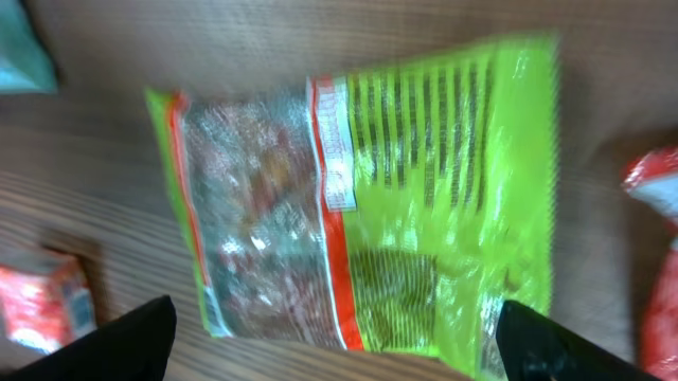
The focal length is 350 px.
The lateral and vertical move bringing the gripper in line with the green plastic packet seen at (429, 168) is 4 cm right and 2 cm up.
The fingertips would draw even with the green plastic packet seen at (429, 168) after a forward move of 5 cm.
